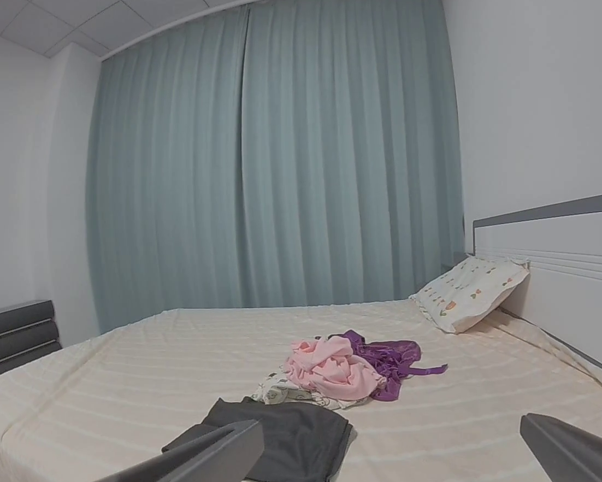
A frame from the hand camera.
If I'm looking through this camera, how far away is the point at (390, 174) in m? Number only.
1.88

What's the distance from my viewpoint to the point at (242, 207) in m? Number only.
2.18

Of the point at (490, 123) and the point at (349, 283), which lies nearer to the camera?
point at (490, 123)

